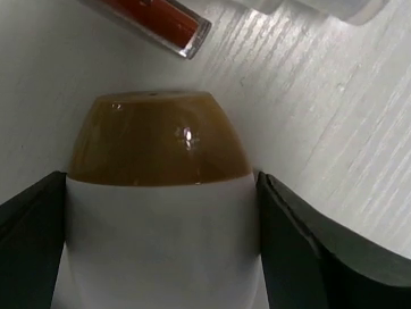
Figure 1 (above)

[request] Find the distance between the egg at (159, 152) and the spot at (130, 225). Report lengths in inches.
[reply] 0.9 inches
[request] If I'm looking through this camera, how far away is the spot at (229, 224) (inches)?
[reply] 5.1 inches
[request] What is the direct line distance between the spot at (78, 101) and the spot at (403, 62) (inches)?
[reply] 4.1 inches
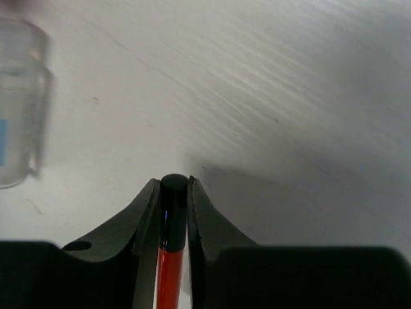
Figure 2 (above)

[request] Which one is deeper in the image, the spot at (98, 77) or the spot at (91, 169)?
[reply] the spot at (91, 169)
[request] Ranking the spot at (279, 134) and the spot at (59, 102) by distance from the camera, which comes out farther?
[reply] the spot at (59, 102)
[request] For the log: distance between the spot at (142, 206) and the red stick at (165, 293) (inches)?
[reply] 3.8 inches
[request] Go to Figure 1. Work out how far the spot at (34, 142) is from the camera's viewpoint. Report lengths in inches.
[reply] 5.7 inches
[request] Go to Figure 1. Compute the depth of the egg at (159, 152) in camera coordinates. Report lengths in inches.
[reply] 4.7 inches
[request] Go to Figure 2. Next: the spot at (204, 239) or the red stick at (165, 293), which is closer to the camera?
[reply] the spot at (204, 239)
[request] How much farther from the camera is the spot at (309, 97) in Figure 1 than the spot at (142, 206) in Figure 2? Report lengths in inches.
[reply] 1.6 inches
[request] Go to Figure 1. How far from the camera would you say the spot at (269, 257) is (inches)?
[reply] 5.1 inches
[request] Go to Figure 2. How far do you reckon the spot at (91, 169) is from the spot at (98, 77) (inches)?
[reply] 2.7 inches
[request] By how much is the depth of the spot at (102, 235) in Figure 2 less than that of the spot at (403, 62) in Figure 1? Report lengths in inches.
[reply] 2.5 inches
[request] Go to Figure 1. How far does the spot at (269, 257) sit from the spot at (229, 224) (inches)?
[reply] 0.6 inches
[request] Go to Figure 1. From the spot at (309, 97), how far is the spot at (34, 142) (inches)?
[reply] 3.6 inches
